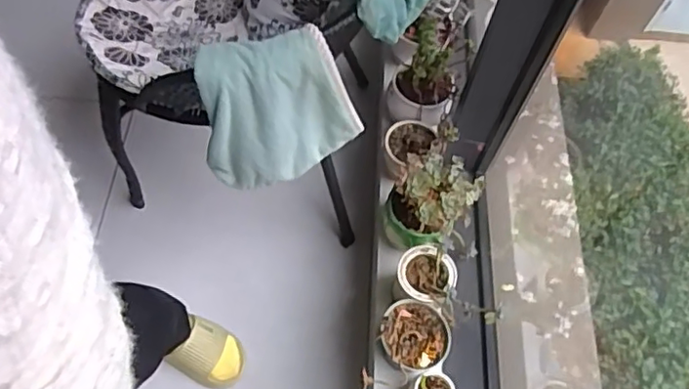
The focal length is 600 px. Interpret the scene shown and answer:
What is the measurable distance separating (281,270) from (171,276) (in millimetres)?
249

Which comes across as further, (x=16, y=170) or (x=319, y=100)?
(x=319, y=100)

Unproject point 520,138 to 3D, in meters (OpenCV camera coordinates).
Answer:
(0.436, -0.139, 1.485)

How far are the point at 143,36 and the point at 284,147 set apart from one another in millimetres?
363

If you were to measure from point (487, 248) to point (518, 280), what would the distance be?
0.125 metres

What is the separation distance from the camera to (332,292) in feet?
4.389

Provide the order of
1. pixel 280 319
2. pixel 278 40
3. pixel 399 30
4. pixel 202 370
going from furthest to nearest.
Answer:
pixel 280 319, pixel 202 370, pixel 399 30, pixel 278 40

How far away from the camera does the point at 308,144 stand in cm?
92.2

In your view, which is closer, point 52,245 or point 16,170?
point 16,170

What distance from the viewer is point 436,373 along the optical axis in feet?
3.405

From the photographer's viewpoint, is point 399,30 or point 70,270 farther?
point 399,30

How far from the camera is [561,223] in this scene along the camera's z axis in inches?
53.92

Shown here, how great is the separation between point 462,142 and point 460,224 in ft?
0.528

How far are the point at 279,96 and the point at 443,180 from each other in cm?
39.9

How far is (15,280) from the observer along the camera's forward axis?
7.83 inches

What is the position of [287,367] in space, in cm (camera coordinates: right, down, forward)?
(-11.9, 36.2, 125.4)

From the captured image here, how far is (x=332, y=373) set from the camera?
1.228 meters

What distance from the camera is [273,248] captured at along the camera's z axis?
1390mm

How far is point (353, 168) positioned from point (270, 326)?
17.91 inches

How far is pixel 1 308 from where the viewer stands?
202 mm

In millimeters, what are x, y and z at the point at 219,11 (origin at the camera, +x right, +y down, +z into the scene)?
(-231, -337, 1105)

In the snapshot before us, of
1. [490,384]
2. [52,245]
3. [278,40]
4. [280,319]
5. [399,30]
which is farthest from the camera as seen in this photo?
[280,319]

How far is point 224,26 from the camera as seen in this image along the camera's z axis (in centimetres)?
109.7
